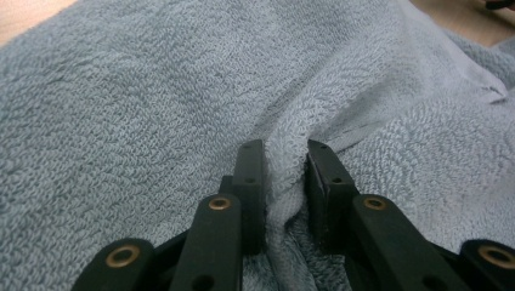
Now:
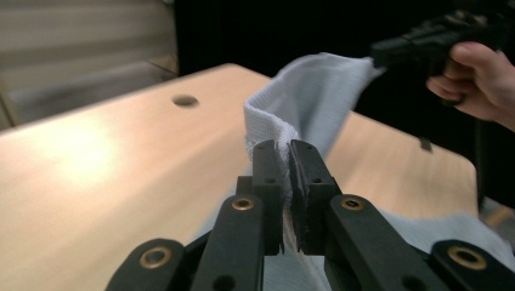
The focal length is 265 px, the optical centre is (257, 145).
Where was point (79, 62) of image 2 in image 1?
out of view
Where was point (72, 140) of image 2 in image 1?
out of view
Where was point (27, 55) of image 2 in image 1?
out of view
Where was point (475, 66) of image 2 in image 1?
out of view
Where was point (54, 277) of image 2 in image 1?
out of view
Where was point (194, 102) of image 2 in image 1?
out of view
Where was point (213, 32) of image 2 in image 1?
out of view
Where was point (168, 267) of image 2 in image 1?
on the gripper
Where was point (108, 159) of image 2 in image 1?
out of view
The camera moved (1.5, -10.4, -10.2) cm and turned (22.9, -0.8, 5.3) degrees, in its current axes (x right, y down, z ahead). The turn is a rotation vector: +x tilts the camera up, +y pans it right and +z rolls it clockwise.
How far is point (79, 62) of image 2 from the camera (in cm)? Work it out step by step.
In image 1: out of view, so can't triangulate
Depth by eye ≈ 136.1 cm
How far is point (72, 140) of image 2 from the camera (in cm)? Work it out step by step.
In image 1: out of view, so can't triangulate
Depth by eye ≈ 38.6 cm
